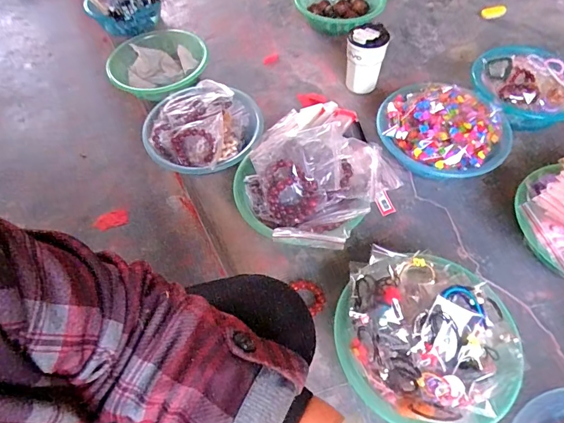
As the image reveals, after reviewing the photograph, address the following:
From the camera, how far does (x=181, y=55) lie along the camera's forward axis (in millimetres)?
990

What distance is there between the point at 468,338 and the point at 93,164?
1105 mm

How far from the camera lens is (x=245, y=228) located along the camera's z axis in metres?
0.733

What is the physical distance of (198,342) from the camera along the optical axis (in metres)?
0.307

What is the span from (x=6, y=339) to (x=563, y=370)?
685 millimetres

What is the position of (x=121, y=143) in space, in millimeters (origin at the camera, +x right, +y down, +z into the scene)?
(-490, -208, 1186)

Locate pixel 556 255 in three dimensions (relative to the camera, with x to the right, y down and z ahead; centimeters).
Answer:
(41.0, 6.5, 61.1)

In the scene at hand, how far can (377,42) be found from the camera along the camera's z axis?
80.8 centimetres

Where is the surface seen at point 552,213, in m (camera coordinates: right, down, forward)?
(0.413, 0.003, 0.622)

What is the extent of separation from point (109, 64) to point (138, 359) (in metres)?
0.838

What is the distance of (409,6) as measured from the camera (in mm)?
1103

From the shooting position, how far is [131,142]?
3.877 ft

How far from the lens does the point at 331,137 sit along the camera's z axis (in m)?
0.667

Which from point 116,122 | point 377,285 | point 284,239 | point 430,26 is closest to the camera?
point 377,285

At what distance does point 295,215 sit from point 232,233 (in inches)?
5.73

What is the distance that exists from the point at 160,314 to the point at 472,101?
690 mm

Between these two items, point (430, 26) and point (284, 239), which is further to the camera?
point (430, 26)

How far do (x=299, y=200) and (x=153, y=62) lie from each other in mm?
651

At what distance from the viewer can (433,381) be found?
1.677 ft

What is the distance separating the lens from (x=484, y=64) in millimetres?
861

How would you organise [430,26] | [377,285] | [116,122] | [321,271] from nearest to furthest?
[377,285], [321,271], [430,26], [116,122]

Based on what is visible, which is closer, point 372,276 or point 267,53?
point 372,276

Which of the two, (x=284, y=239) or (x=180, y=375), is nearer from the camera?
(x=180, y=375)
